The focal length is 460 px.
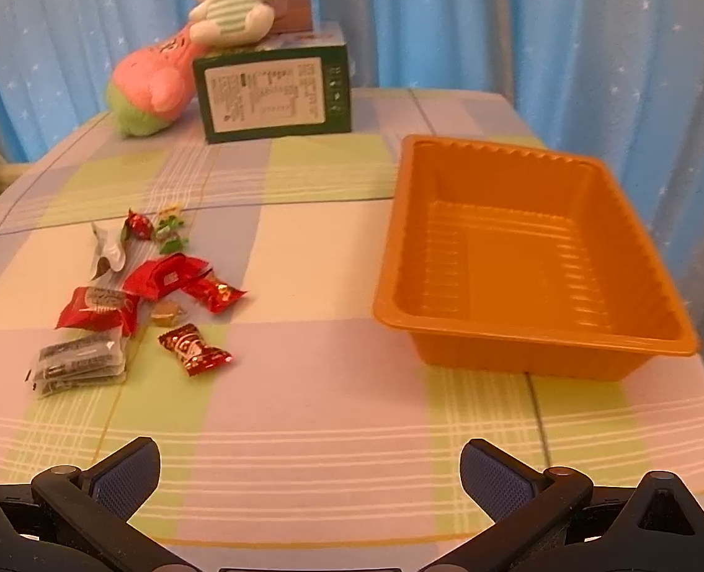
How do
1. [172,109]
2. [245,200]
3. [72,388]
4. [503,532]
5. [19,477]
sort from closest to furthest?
[503,532] → [19,477] → [72,388] → [245,200] → [172,109]

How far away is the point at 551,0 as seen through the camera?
68.5 centimetres

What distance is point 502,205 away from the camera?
18.23 inches

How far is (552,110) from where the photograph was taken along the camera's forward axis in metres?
0.846

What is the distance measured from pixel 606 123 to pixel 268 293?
2.537 feet

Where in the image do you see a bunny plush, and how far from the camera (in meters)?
(233, 2), 0.522 meters

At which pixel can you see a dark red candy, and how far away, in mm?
(193, 349), 311 mm

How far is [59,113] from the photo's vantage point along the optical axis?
112.1 cm

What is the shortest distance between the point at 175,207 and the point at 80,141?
0.399 meters

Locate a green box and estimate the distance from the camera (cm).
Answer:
(273, 94), 57.8 cm

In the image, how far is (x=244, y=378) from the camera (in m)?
0.312

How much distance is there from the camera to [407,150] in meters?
0.434

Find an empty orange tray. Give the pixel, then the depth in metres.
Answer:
(527,262), 0.404 metres

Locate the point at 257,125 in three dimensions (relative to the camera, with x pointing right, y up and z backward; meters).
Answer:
(-0.124, 0.222, -0.602)

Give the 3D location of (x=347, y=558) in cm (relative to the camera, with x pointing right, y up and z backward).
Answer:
(0.0, -14.4, -21.7)

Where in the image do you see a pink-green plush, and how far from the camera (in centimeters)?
[152, 85], 59.9 centimeters

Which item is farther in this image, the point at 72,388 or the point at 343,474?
the point at 72,388

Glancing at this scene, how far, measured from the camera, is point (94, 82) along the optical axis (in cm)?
101.7

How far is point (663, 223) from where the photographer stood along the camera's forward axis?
2.984 ft

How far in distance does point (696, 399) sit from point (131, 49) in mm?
1179

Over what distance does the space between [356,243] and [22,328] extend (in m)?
0.325

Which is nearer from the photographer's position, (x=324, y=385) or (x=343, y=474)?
(x=343, y=474)
